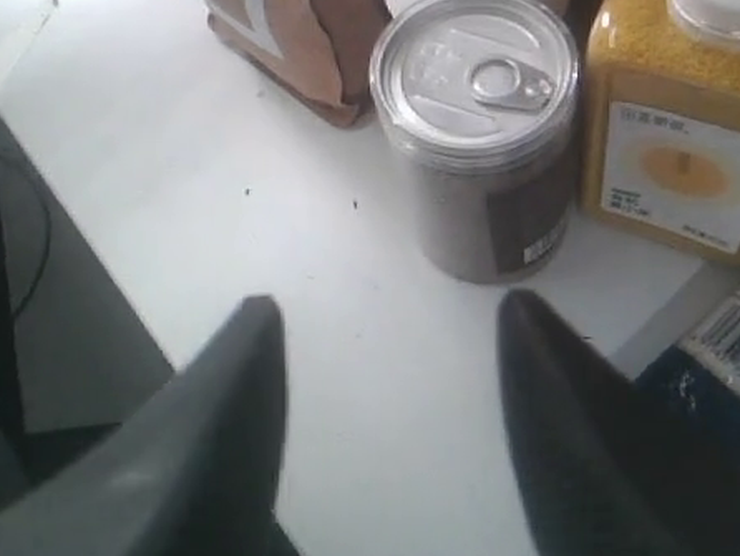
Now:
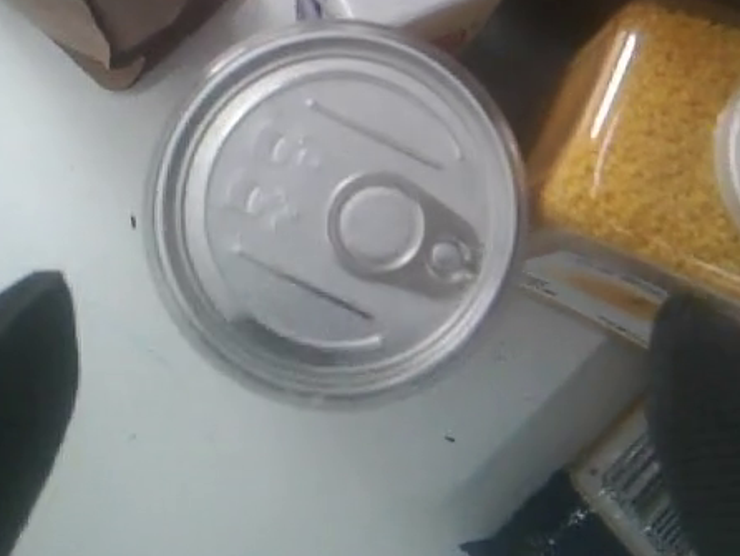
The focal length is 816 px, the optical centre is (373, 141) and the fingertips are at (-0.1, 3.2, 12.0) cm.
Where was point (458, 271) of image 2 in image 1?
[541, 95]
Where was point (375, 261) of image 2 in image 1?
[494, 96]
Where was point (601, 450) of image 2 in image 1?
[698, 326]
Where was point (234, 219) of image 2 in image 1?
[416, 85]
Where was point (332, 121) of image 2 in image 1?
[465, 37]
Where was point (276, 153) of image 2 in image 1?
[436, 55]
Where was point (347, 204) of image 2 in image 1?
[476, 73]
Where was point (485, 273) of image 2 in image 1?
[556, 94]
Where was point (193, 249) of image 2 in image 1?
[396, 98]
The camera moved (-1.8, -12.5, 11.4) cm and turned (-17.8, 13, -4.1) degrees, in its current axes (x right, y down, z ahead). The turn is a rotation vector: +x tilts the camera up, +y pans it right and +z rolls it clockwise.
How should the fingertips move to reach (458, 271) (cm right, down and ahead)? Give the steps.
In image 1: (541, 95)
Lens distortion: small
Without the rotation = (541, 95) rotated by (17.8, -13, 4.1) degrees = (369, -163)
Shift in y = -163 − 271 = -434 px
Pixels from centre = -163 − 141 = -304 px
Depth = (focal length × move down − pixels from centre × move ahead) / shift = (816 × (-12.5) − (-304) × 11.4) / (-434) = (-10200 − (-3465.6)) / (-434) = -6734.4 / (-434) = 15.5 cm
Right of the camera = (x − centre x) × depth / focal length = (458 − 373) × 15.5 / 816 = 1.6 cm
Down from the camera = (y − centre y) × depth / focal length = (271 − 141) × 15.5 / 816 = 2.5 cm
Offset = (right, down, depth) − fingertips = (1.6, 2.5, 15.5) − (-0.1, 3.2, 12.0) = (1.7, -0.7, 3.5) cm
Between the fingers? no
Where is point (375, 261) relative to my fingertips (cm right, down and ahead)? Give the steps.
In image 1: (494, 96)
Lens distortion: small
Without the rotation = (494, 96) rotated by (17.8, -13, 4.1) degrees = (321, -168)
Shift in y = -168 − 261 = -429 px
Pixels from centre = -168 − 141 = -309 px
Depth = (focal length × move down − pixels from centre × move ahead) / shift = (816 × (-12.5) − (-309) × 11.4) / (-429) = (-10200 − (-3522.6)) / (-429) = -6677.4 / (-429) = 15.6 cm
Right of the camera = (x − centre x) × depth / focal length = (375 − 373) × 15.6 / 816 = 0.0 cm
Down from the camera = (y − centre y) × depth / focal length = (261 − 141) × 15.6 / 816 = 2.3 cm
Offset = (right, down, depth) − fingertips = (0.0, 2.3, 15.6) − (-0.1, 3.2, 12.0) = (0.1, -0.9, 3.6) cm
Between the fingers? no
